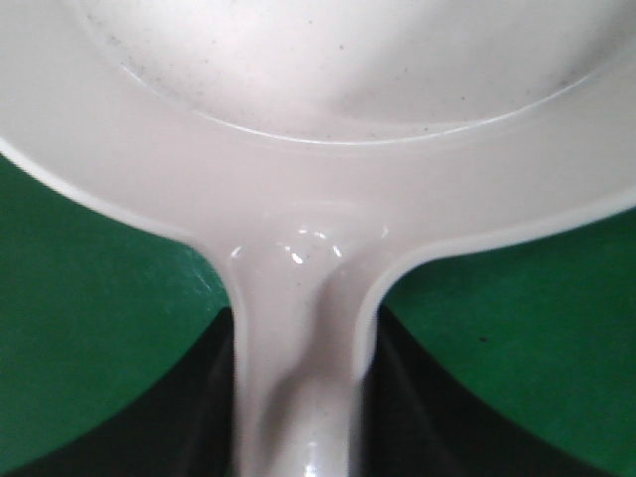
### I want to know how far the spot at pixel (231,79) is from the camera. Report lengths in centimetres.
14.9 centimetres.

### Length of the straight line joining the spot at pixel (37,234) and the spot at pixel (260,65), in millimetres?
127 millimetres.

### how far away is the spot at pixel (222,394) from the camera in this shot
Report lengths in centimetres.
8.1 centimetres.

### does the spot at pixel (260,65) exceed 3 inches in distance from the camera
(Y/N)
Y.

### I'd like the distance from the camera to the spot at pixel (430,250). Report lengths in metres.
0.100 metres.

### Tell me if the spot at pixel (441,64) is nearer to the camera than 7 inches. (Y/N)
Y.

